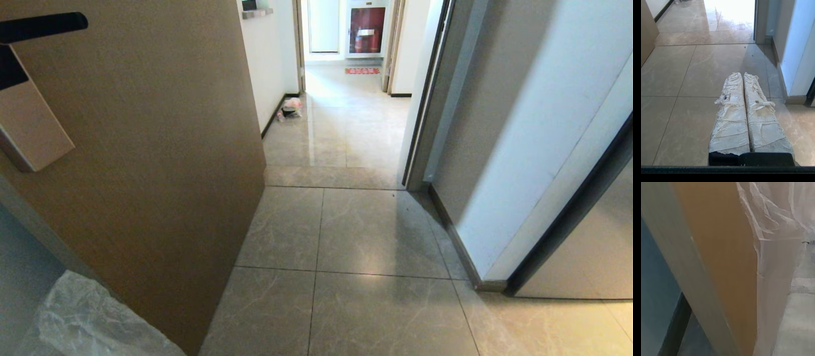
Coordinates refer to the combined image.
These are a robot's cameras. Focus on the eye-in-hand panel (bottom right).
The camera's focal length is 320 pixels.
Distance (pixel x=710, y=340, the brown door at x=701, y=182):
34.5 centimetres
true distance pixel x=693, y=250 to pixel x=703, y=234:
3.0 centimetres
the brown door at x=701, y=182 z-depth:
46.4 centimetres
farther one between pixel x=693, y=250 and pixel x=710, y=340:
pixel x=710, y=340
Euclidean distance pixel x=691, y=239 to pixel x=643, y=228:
31.1 centimetres
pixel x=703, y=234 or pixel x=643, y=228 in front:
pixel x=703, y=234
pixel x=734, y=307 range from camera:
65.6 centimetres
